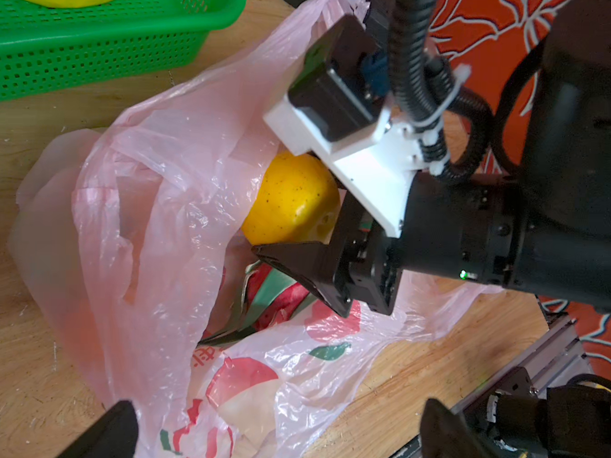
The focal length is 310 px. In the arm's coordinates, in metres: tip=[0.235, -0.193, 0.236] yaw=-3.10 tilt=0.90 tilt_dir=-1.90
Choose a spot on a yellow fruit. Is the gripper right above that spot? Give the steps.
Yellow fruit: at (295, 209)
Going straight down, the gripper lands at: (189, 386)
Error right in the picture ≈ 0.046 m
Error up in the picture ≈ 0.104 m
Picture right, in the arm's axes = (cos(yaw), sin(yaw)) = (cos(-3.10), sin(-3.10)) = (-0.999, -0.042)
Picture up, in the arm's axes = (-sin(yaw), cos(yaw)) = (0.042, -0.999)
Move = error right × picture right + error up × picture up = 0.046 × (-0.999, -0.042) + 0.104 × (0.042, -0.999) = (-0.042, -0.106) m
New position = tip + move = (0.235, -0.193) + (-0.042, -0.106) = (0.193, -0.299) m
Distance to move = √((-0.042)² + (-0.106)²) = 0.114 m
Lined up (within 0.02 m)? 0.114 ≥ 0.02, so no
